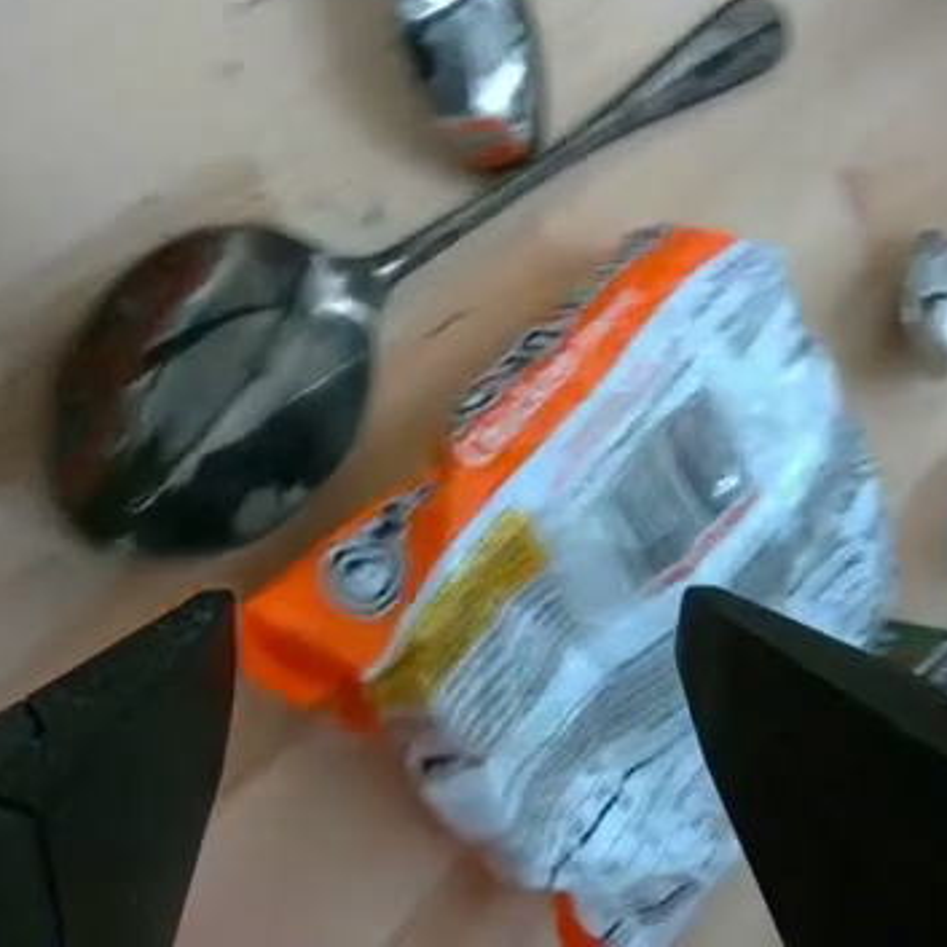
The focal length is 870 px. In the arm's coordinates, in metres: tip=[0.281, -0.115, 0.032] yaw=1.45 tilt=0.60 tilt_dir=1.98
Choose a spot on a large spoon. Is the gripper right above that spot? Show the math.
Large spoon: pixel (215, 382)
Going straight down, the gripper lands at: (391, 601)
Offset right in the image ~ -0.025 m
Offset up in the image ~ 0.031 m
Image right, in the arm's axes = (cos(yaw), sin(yaw)) = (cos(1.45), sin(1.45)) = (0.121, 0.993)
Image up, in the arm's axes = (-sin(yaw), cos(yaw)) = (-0.993, 0.121)
Move = offset right * image right + offset up * image up = -0.025 * (0.121, 0.993) + 0.031 * (-0.993, 0.121) = (-0.034, -0.021) m
Goal = tip + move = (0.281, -0.115) + (-0.034, -0.021) = (0.247, -0.136) m
Length of the move = sqrt((-0.034)**2 + (-0.021)**2) = 0.040 m
Lined up (within 0.02 m)? 0.040 >= 0.02, so no
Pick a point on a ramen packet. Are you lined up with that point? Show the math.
Ramen packet: pixel (650, 468)
Going straight down, the gripper lands at: (391, 601)
Offset right in the image ~ 0.043 m
Offset up in the image ~ 0.017 m
Image right, in the arm's axes = (cos(yaw), sin(yaw)) = (cos(1.45), sin(1.45)) = (0.121, 0.993)
Image up, in the arm's axes = (-sin(yaw), cos(yaw)) = (-0.993, 0.121)
Move = offset right * image right + offset up * image up = 0.043 * (0.121, 0.993) + 0.017 * (-0.993, 0.121) = (-0.012, 0.045) m
Goal = tip + move = (0.281, -0.115) + (-0.012, 0.045) = (0.269, -0.070) m
Length of the move = sqrt((-0.012)**2 + 0.045**2) = 0.047 m
Lined up (within 0.02 m)? 0.047 >= 0.02, so no
